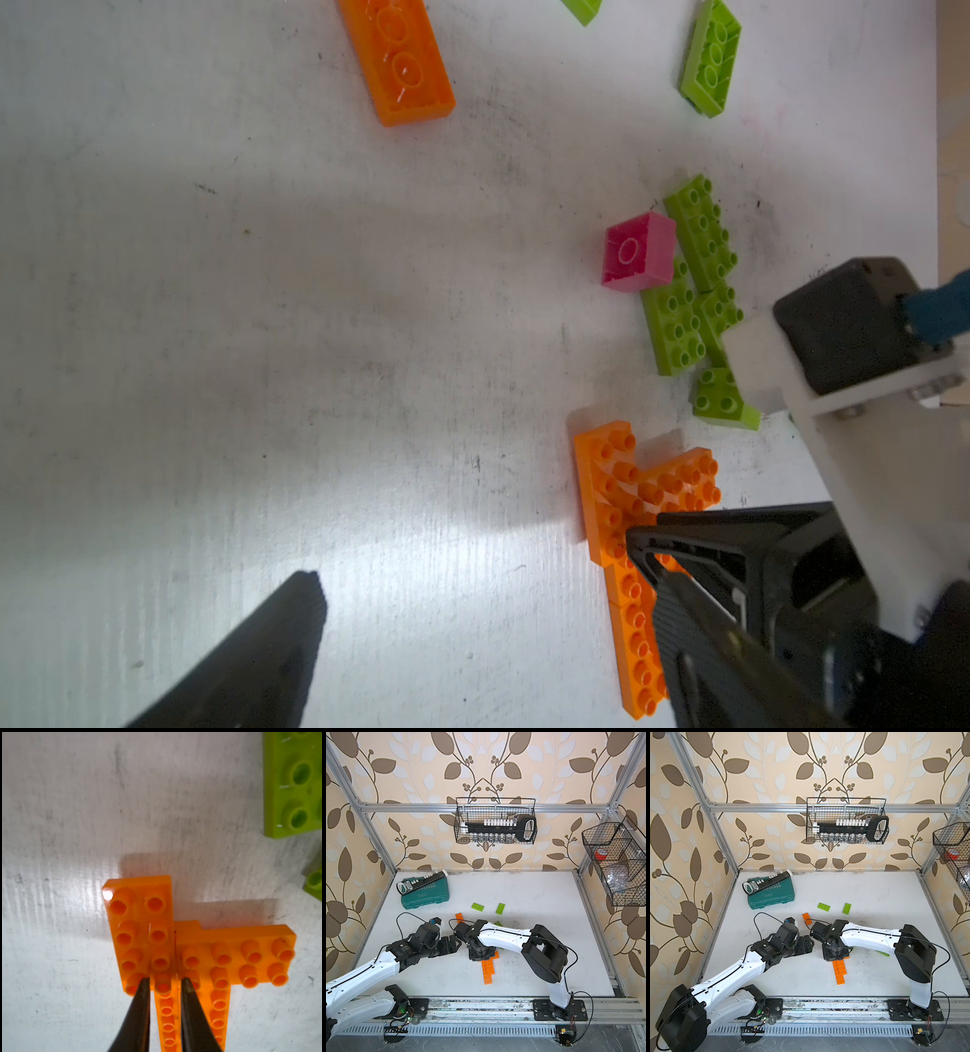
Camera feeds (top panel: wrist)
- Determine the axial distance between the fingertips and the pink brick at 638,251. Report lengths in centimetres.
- 15.0 centimetres.
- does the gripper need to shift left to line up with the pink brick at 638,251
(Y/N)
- N.
